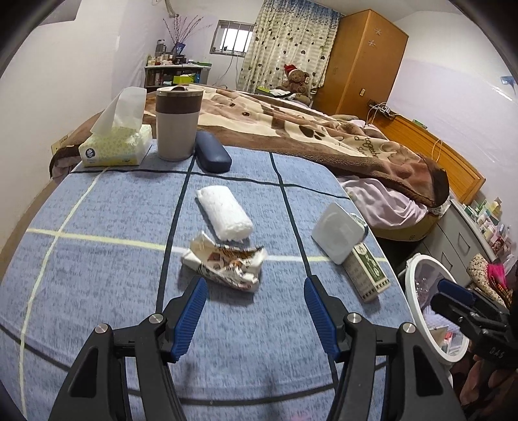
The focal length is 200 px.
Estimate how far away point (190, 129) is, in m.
0.316
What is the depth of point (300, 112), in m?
1.290
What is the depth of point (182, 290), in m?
0.178
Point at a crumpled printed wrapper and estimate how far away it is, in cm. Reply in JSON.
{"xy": [226, 264], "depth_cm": 19.2}
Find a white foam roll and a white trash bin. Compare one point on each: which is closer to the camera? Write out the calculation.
White foam roll: pixel (225, 213), depth ≈ 23.4 cm
White trash bin: pixel (417, 307), depth ≈ 21.1 cm
Comparison: 21.1 < 23.4
Closer to the camera: white trash bin
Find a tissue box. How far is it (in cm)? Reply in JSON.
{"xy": [115, 147], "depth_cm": 26.4}
